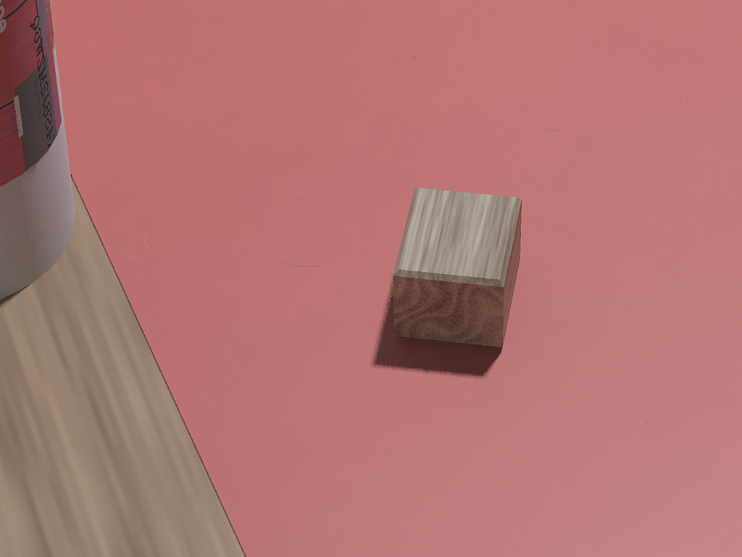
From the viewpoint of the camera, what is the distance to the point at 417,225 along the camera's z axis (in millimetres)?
757

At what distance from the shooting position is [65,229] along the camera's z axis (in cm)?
78.9

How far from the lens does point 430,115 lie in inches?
32.80

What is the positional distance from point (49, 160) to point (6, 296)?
4.2cm

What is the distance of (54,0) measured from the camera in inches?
34.68

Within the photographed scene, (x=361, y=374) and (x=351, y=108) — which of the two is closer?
(x=361, y=374)

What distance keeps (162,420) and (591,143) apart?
0.169 metres

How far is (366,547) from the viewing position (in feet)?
2.303

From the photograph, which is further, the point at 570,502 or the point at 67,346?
the point at 67,346

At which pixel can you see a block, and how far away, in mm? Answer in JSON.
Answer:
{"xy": [457, 267], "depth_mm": 743}

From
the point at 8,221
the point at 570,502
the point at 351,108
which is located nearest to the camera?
the point at 570,502

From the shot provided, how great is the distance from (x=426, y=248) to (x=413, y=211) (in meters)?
0.016

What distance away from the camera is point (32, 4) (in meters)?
0.730

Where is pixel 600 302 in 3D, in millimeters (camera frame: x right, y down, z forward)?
(65, 7, 769)

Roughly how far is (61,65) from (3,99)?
122 mm

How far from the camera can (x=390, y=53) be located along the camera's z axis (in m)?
0.857

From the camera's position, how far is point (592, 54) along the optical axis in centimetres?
85.4

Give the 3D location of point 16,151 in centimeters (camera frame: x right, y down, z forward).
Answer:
(-9.8, -3.5, 74.8)
